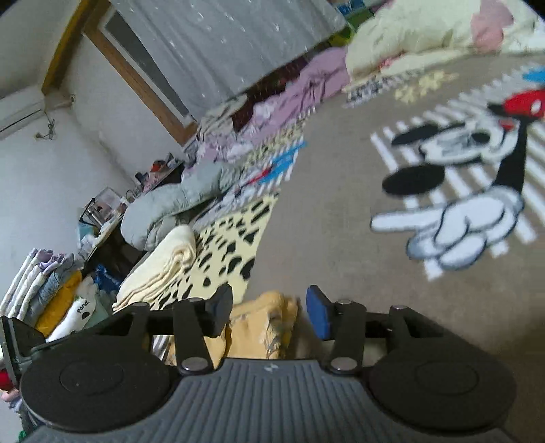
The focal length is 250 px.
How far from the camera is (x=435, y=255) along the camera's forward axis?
0.142m

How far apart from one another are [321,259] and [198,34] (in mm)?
1635

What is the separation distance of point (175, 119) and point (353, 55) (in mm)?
1441

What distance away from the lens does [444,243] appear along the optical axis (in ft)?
0.467

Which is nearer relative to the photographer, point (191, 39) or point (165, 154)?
point (191, 39)

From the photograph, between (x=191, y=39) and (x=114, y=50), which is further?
(x=114, y=50)

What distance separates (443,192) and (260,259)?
208 mm

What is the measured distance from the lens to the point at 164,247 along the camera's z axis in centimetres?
53.2

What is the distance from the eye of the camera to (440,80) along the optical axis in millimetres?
332

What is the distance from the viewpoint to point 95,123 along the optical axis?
1.816m

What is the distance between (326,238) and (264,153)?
661 mm

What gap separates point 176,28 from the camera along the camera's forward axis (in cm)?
117.0

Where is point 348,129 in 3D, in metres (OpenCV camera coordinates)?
(0.158, -0.198, 0.456)

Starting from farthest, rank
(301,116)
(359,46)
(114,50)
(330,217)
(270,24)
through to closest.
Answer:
1. (114,50)
2. (270,24)
3. (301,116)
4. (359,46)
5. (330,217)

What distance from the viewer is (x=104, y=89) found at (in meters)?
1.595

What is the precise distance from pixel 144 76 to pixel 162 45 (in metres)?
0.384

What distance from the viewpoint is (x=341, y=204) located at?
0.270 meters

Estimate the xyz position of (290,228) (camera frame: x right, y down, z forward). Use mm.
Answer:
(26, -2, 306)

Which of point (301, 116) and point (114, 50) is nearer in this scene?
point (301, 116)

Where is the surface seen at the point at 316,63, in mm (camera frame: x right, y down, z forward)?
(230, -799, 1019)

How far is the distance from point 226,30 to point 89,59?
1380 millimetres

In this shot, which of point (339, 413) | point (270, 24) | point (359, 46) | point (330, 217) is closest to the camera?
point (339, 413)

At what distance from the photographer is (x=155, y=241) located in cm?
73.4
